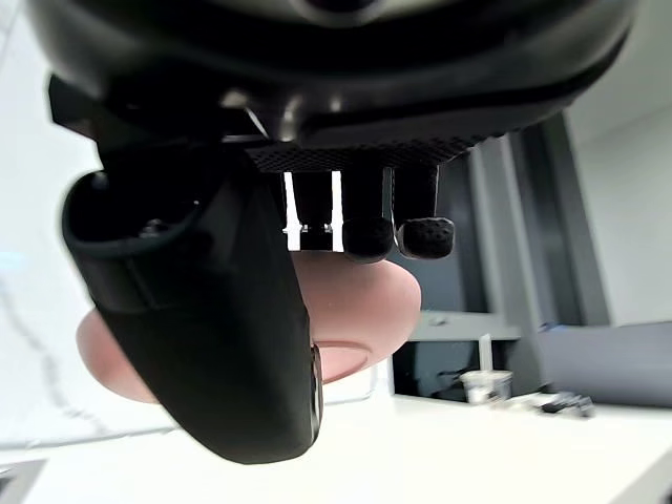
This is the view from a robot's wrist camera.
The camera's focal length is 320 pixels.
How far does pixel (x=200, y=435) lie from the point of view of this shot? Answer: 76 millimetres from the camera.
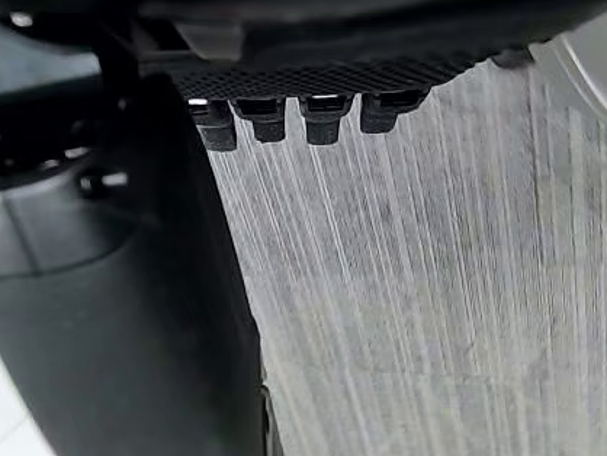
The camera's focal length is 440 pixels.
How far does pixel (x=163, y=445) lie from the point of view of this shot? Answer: 64 millimetres from the camera.
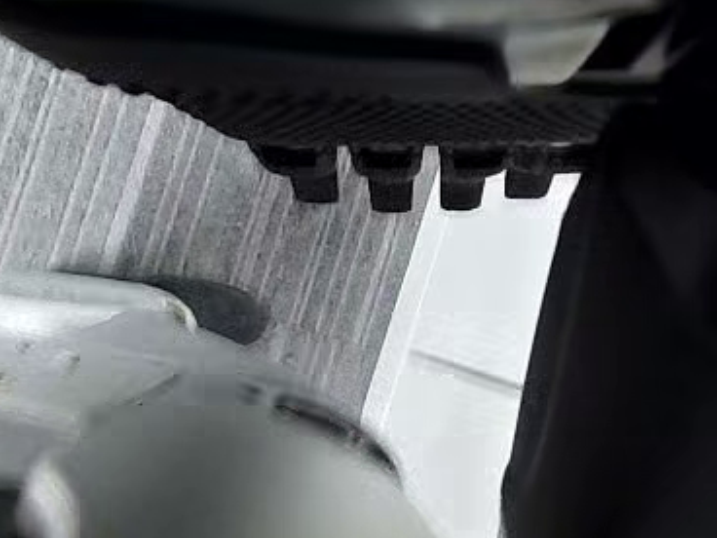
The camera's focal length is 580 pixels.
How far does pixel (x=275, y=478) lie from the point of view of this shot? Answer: 92 millimetres from the camera.
